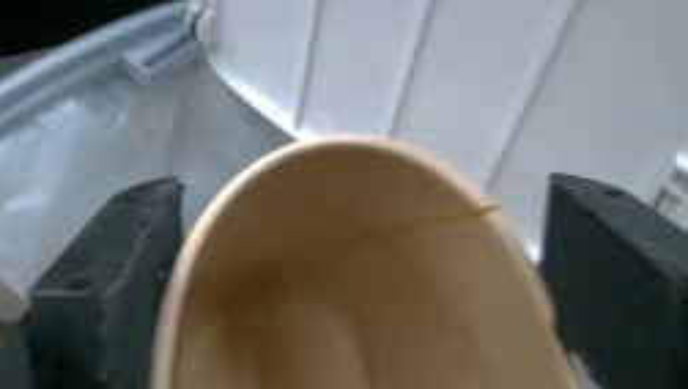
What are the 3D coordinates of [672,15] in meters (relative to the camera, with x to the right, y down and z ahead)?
(0.067, -0.037, 0.123)

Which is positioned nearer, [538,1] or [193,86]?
[538,1]

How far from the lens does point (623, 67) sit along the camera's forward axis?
135 mm

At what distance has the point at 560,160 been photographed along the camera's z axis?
15.7cm

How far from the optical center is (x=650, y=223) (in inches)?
3.22

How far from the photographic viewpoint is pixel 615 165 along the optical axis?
14.9 centimetres

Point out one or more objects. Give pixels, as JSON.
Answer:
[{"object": "tan paper cup", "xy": [365, 365]}]

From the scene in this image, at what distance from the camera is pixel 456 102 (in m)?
0.165

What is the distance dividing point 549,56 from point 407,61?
3.9 cm

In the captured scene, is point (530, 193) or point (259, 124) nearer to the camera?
point (530, 193)

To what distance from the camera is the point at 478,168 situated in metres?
0.173

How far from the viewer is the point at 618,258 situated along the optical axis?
80 mm

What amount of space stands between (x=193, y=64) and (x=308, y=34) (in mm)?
48

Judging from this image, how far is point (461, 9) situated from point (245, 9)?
72 millimetres

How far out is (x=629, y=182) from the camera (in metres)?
0.149

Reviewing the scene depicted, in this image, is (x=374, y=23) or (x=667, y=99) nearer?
(x=667, y=99)

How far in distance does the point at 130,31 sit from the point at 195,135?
4.2 centimetres

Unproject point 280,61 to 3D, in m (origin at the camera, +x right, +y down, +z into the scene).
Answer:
(-0.021, -0.043, 0.191)
